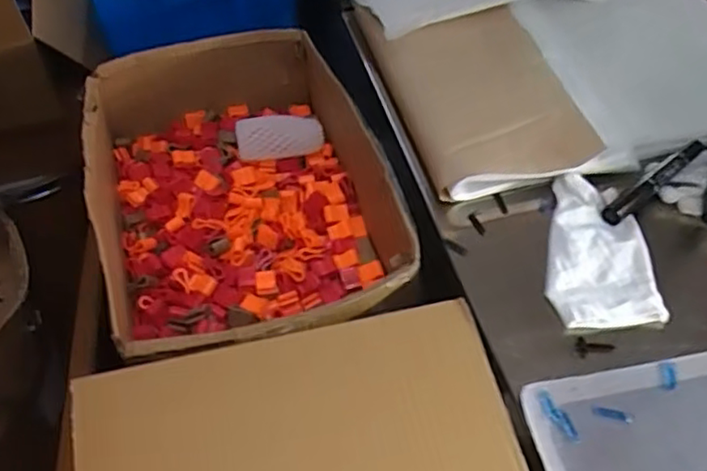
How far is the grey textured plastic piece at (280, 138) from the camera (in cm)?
80.3
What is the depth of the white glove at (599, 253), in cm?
56.1
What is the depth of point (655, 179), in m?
0.598
